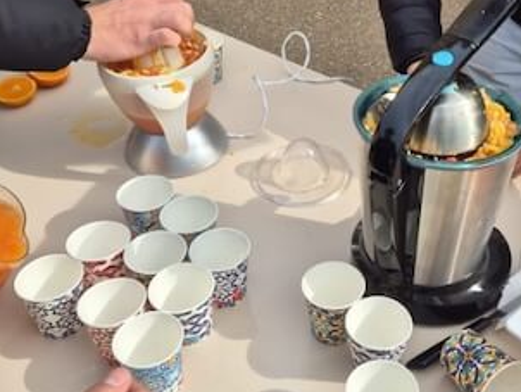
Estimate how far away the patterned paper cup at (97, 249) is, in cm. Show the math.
Opposite edges: (90, 222), (90, 286)
Real size: about 10.3 cm
Size in pixels = 286 - 222 = 64 px
Focal length: about 780 px
Depth = focal length * real size / size in pixels = 780 * 10.3 / 64 = 125.5 cm
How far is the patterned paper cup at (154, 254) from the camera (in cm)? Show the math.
Opposite edges: (127, 273), (183, 238)
Real size: about 10.5 cm
Size in pixels = sqrt((183 - 127)^2 + (273 - 238)^2) = 66 px
Depth = focal length * real size / size in pixels = 780 * 10.5 / 66 = 124.1 cm
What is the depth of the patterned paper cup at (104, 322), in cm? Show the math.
Opposite edges: (141, 282), (97, 351)
Real size: about 12.0 cm
Size in pixels = sqrt((141 - 97)^2 + (351 - 282)^2) = 82 px
Depth = focal length * real size / size in pixels = 780 * 12.0 / 82 = 114.1 cm
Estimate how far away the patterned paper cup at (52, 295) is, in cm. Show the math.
Opposite edges: (51, 253), (51, 338)
Real size: about 12.9 cm
Size in pixels = 338 - 253 = 85 px
Depth = focal length * real size / size in pixels = 780 * 12.9 / 85 = 118.4 cm
